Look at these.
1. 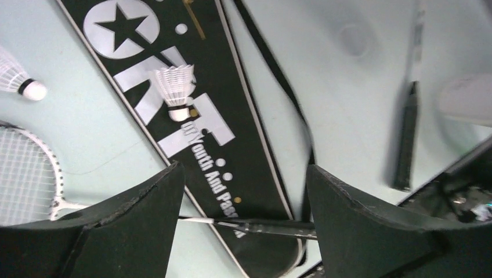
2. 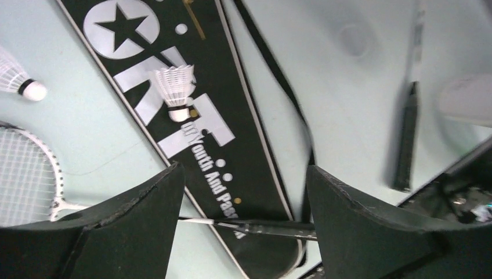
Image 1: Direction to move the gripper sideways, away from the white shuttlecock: right.
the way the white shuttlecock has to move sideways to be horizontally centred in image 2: right.
